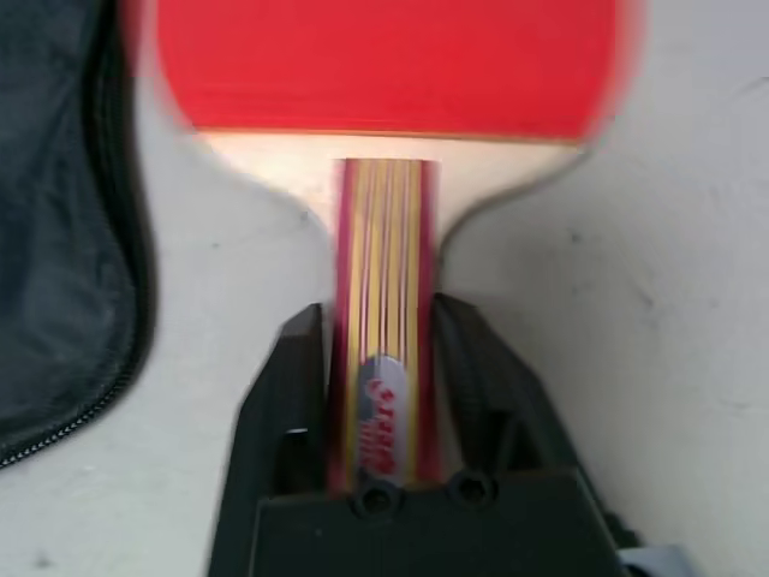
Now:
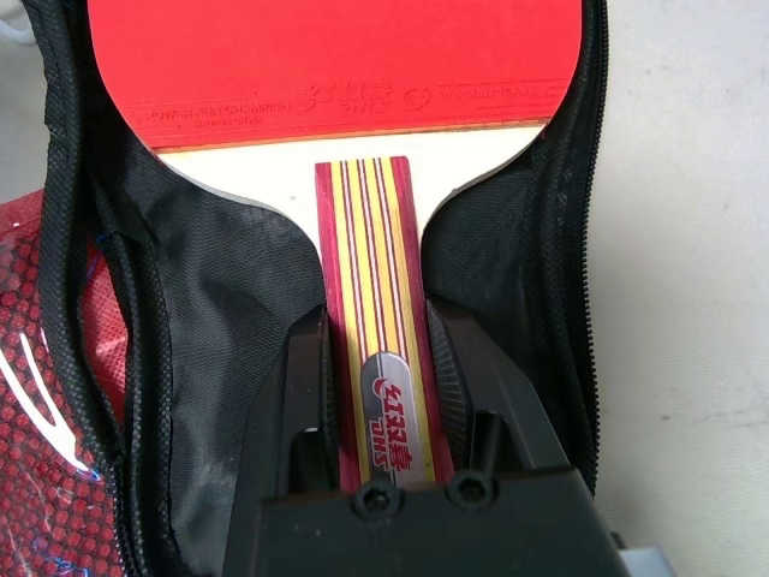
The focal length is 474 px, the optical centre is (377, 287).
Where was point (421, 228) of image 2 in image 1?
moved
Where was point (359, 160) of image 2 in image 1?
moved
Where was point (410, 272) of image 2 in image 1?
moved
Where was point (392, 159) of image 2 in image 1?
moved
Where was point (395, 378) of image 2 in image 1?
moved
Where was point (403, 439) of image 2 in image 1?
moved
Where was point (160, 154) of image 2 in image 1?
moved
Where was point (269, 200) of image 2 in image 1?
moved
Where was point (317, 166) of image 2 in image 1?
moved
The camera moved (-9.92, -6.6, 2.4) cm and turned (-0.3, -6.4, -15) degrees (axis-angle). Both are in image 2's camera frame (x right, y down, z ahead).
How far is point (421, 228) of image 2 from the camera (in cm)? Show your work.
Match in image 1: it moved, so can't triangulate
Estimated depth ≈ 12.5 cm
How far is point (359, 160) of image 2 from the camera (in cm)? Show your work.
Match in image 1: it moved, so can't triangulate
Estimated depth ≈ 12.8 cm
